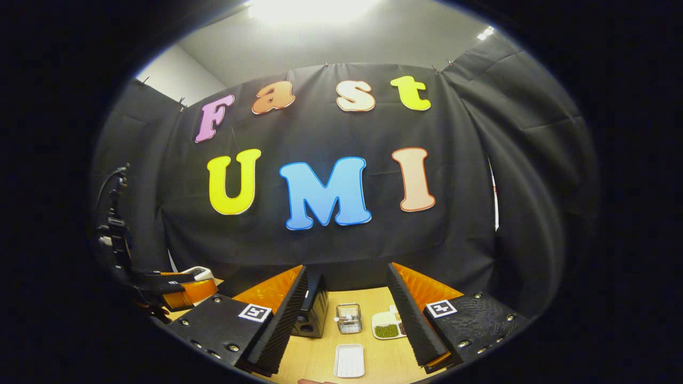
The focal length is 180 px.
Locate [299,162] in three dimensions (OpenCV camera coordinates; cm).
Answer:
(-18.1, -15.8, 68.3)

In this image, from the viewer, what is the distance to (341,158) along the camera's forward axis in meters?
0.689

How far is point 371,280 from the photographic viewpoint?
65.5 centimetres

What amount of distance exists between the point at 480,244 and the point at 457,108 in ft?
2.609

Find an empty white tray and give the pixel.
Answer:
(349, 360)

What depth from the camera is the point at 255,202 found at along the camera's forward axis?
66.8cm

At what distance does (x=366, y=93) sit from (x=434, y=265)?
39.33 inches

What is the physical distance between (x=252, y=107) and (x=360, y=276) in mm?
1063

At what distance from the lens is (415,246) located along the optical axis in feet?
2.187

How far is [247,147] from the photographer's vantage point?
0.671 metres

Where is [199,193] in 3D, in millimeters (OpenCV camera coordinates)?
(-733, -15, 645)

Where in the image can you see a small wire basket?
[349, 318]

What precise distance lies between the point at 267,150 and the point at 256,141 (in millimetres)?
83

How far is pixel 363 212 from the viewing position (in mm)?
681

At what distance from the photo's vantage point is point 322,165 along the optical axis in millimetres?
686

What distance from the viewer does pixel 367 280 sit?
656 millimetres
